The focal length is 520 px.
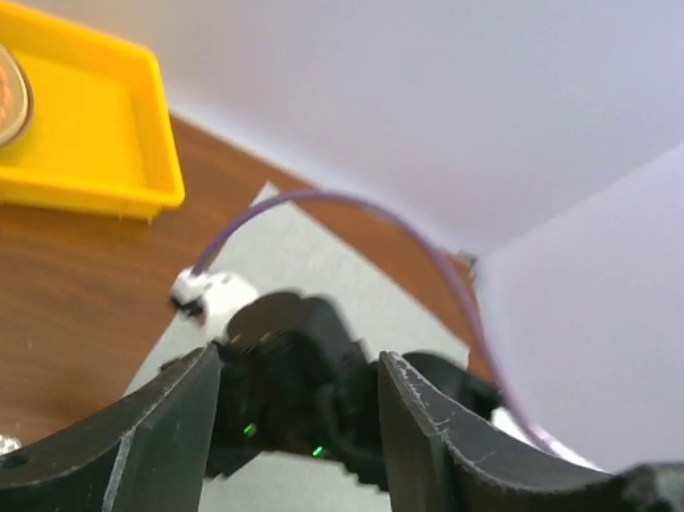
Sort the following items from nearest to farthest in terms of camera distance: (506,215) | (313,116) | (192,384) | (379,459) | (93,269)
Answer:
(192,384) → (379,459) → (93,269) → (313,116) → (506,215)

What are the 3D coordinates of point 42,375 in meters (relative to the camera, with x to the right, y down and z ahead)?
(-0.285, 0.114, 0.473)

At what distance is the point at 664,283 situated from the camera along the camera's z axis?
0.89m

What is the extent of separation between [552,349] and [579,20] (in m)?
0.58

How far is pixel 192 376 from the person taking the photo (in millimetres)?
118

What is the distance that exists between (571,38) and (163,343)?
706 mm

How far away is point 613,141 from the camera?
3.089 feet

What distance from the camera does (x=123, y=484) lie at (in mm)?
76

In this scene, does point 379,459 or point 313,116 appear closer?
point 379,459

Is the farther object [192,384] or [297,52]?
[297,52]

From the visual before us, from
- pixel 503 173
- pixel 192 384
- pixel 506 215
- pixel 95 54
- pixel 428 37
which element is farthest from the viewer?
pixel 506 215

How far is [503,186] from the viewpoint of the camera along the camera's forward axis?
1018mm

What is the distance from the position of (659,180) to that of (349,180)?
57.1 centimetres

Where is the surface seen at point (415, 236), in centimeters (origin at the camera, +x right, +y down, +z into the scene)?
(14.7, -3.8, 105.1)

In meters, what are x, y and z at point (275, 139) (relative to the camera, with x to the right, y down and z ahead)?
(-0.113, -0.196, 0.870)

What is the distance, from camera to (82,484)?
6.3 cm

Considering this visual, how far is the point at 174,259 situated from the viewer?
2.097ft

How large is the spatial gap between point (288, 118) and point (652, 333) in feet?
2.32

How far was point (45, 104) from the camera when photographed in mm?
618

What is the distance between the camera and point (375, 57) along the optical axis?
76.4 centimetres

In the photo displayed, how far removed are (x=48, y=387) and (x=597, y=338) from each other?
2.892 feet

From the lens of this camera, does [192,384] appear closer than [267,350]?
Yes

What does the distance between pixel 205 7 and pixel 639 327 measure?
857 millimetres
